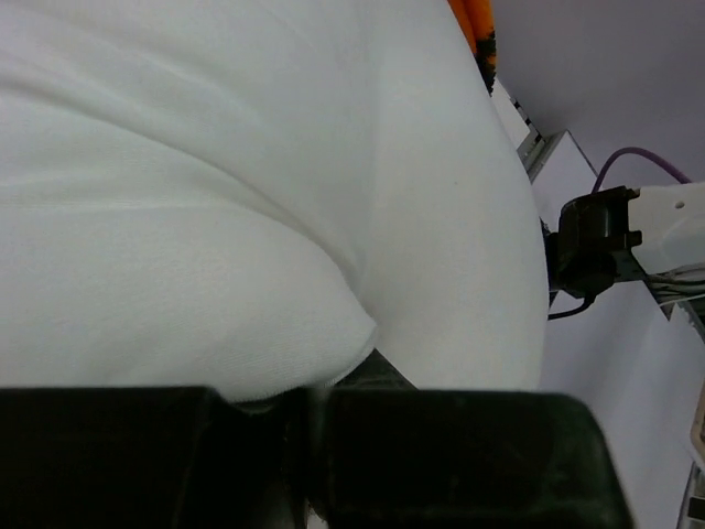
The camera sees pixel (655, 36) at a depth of 20.5 inches.
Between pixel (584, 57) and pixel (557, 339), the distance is 14.8 inches.
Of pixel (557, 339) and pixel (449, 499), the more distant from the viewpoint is pixel (557, 339).
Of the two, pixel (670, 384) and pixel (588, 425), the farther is pixel (670, 384).
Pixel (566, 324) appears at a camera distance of 21.4 inches.
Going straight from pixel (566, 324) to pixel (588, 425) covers 22.6 inches.
